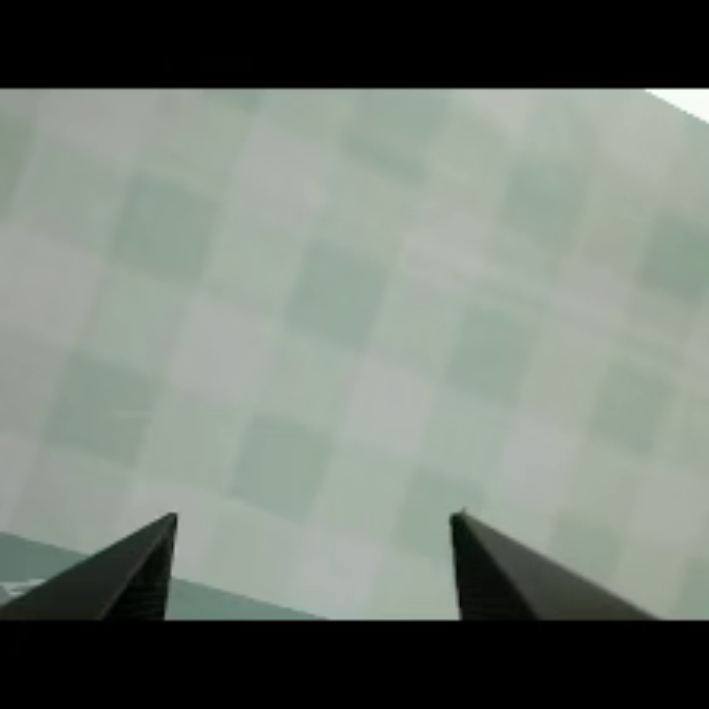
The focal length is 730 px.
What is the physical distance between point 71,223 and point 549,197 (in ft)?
0.71

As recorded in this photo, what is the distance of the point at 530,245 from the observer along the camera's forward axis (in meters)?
0.34

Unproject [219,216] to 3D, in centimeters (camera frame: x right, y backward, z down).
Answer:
(-3.7, -30.8, -7.6)

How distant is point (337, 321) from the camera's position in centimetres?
32.2

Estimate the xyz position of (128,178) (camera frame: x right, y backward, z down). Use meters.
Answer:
(-0.074, -0.298, -0.089)

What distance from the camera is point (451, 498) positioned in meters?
0.34

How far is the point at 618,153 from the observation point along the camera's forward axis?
0.35m

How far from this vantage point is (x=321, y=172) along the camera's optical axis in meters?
0.32

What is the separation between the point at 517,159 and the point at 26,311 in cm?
22.7

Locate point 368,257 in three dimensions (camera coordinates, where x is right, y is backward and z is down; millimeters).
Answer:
(27, -323, -61)

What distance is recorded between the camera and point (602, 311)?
351 millimetres

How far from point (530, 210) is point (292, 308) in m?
0.12

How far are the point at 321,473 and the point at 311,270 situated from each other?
9.0 cm

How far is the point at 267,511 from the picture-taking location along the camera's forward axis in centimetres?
31.9

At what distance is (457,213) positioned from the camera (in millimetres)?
332

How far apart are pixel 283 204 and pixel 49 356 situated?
117 millimetres

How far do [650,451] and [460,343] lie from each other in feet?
0.38

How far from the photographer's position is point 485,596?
17.0cm
